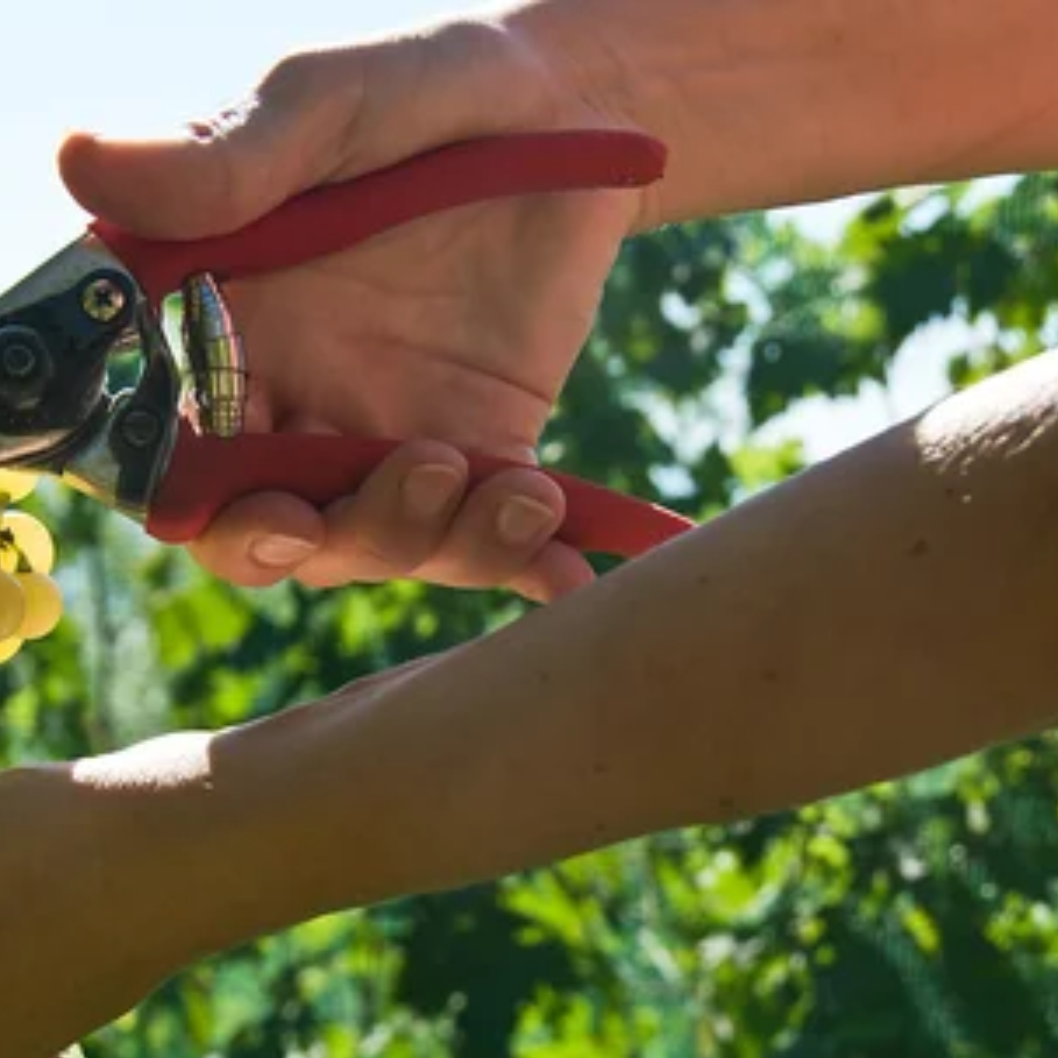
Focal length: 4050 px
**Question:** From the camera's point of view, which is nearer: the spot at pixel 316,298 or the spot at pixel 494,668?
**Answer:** The spot at pixel 494,668

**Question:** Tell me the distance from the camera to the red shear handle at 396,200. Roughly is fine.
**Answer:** 81 centimetres

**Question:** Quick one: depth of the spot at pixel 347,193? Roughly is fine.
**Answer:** 80 centimetres

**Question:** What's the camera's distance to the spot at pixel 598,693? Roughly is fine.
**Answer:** 62 centimetres

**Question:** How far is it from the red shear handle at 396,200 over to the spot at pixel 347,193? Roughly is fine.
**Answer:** 1 centimetre

